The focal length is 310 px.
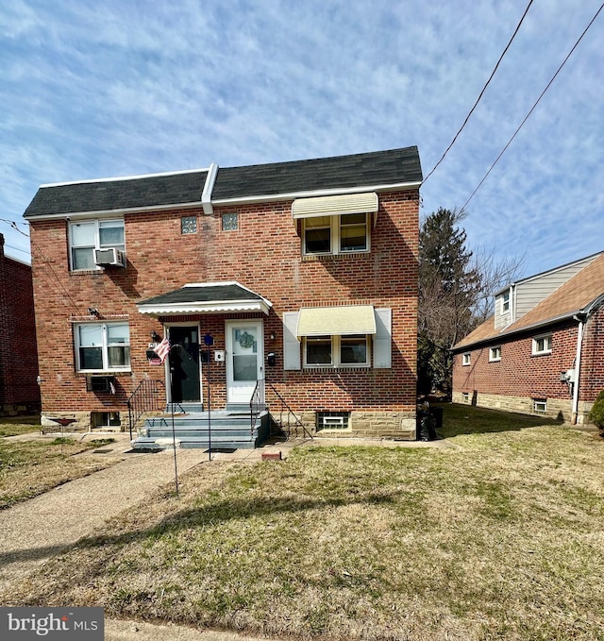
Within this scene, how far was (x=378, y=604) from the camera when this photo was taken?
2.43 m

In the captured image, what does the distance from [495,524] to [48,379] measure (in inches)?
445

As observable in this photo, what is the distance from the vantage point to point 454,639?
84.0 inches

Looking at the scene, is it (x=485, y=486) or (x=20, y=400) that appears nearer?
(x=485, y=486)

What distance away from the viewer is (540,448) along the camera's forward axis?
680 cm

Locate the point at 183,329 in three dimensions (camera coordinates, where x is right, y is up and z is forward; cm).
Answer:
(-333, -27, 861)

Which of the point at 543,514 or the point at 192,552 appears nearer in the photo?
the point at 192,552

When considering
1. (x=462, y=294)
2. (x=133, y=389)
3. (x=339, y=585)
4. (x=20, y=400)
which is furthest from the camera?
(x=462, y=294)

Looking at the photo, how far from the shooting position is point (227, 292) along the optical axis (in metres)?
7.94

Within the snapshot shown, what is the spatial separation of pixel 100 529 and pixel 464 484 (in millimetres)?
5107

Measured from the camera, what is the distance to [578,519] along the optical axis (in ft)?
12.4

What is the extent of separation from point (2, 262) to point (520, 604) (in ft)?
56.9

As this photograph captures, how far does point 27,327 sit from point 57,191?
6.88 meters

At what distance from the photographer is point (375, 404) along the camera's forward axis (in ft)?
26.0

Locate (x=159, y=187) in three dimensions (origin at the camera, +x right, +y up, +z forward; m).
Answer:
(-4.22, 3.93, 9.03)

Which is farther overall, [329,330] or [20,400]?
[20,400]

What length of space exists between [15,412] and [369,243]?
15.0 meters

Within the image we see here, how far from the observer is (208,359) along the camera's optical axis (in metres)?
8.40

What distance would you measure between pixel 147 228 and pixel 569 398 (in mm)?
13866

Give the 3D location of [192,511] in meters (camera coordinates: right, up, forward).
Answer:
(-1.43, -2.50, 4.01)

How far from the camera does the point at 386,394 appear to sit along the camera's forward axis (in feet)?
25.9

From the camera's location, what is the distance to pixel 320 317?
25.5ft

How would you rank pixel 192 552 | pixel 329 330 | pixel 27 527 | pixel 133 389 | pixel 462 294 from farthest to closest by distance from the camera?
pixel 462 294 → pixel 133 389 → pixel 329 330 → pixel 27 527 → pixel 192 552
